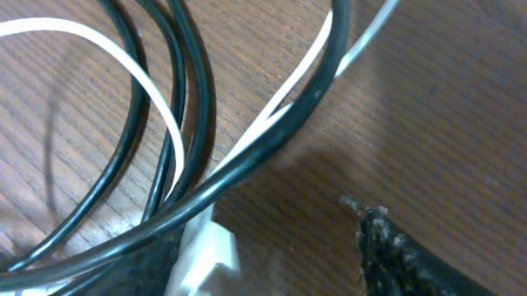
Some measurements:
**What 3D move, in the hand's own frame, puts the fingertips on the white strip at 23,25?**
Left 10.7 centimeters; up 6.5 centimeters; forward 5.5 centimeters.

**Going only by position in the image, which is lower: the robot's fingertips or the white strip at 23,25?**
The robot's fingertips.

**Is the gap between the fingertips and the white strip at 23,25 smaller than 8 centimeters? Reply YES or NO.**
NO.

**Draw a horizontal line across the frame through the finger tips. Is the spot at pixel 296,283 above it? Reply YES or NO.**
NO.

